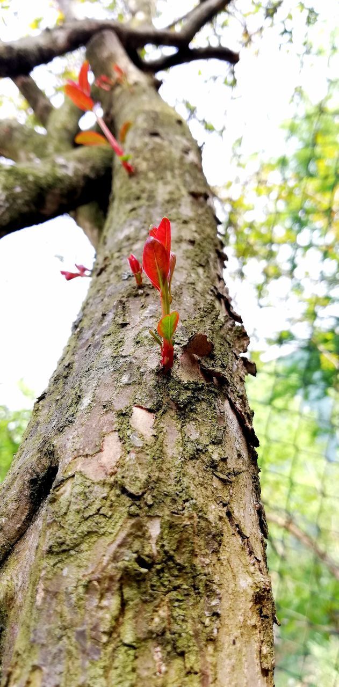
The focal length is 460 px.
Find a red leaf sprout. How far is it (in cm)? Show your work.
Pixel: (161, 283)
Edge pixels: (163, 217), (168, 370)
Size in pixels = sqrt((168 - 163)^2 + (370 - 217)^2) = 153 px
Real size ≈ 5.0 cm
Depth = focal length * real size / size in pixels = 460 * 5.0 / 153 = 15.0 cm
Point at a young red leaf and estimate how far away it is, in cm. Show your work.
Pixel: (155, 262)
Edge pixels: (151, 236), (160, 291)
Size in pixels = sqrt((160 - 151)^2 + (291 - 236)^2) = 56 px
Real size ≈ 1.8 cm
Depth = focal length * real size / size in pixels = 460 * 1.8 / 56 = 14.8 cm
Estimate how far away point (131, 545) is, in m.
0.12
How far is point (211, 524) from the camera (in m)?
0.13
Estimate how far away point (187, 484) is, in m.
0.14
